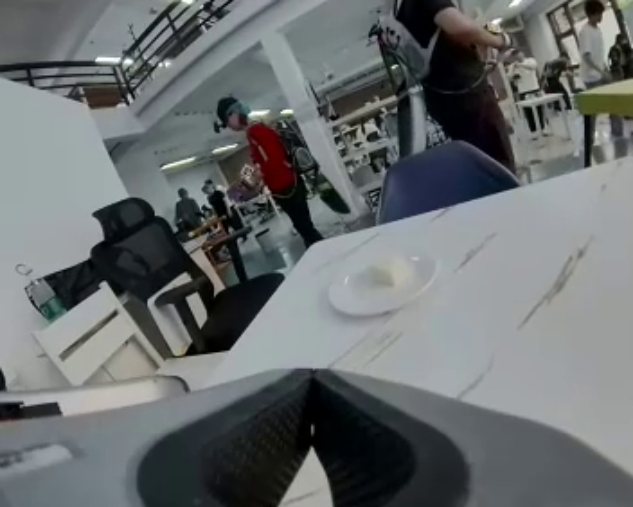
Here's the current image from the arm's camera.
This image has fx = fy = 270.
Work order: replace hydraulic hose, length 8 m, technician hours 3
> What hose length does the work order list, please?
8 m
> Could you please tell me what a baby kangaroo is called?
A joey
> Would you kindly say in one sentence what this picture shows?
A gripper's view of a white marble-patterned table with a small plate on it, in a busy indoor space with chairs and several people in the background.
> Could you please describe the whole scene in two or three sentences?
The view is tilted and looks past a dark gripper across a white table with grey veining, where a plate holds a small pale item. A black mesh office chair and a blue chair stand near the table. Behind them, several people are standing around a large, bright room with a railing on an upper level.
> How far is it from the surface at (157,87) over to the surface at (394,299)?
About 385.8 centimetres
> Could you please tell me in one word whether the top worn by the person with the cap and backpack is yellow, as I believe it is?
Red
